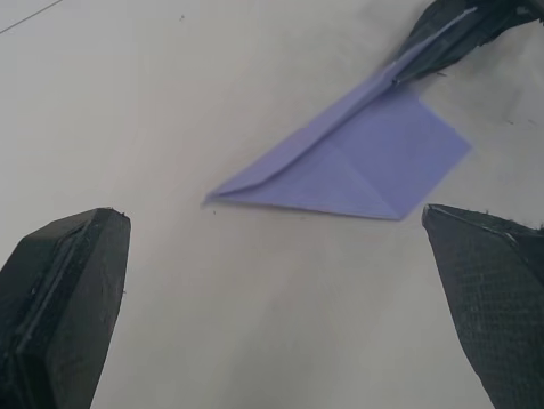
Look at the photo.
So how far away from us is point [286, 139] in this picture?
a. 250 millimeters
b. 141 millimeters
a.
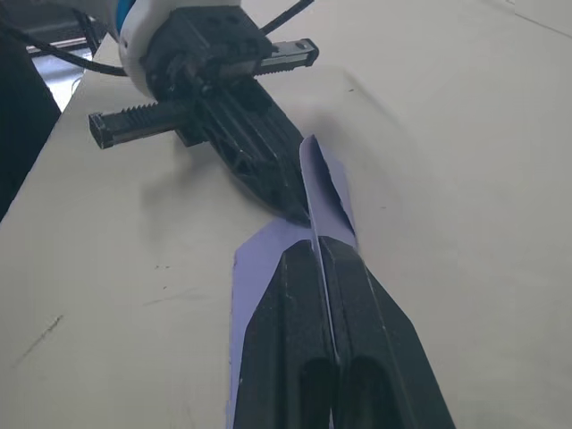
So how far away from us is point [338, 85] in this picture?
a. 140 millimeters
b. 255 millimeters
b.
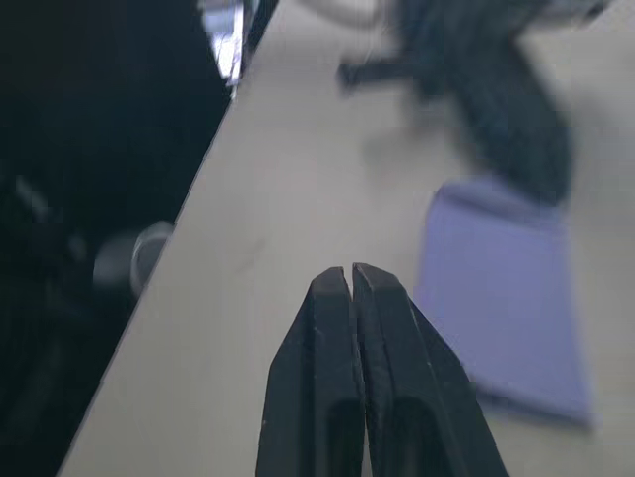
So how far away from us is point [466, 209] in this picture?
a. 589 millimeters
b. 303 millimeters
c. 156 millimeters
c.
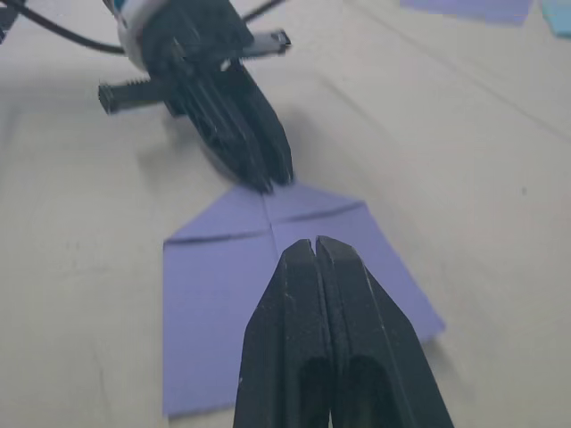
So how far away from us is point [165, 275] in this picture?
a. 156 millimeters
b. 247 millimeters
a.
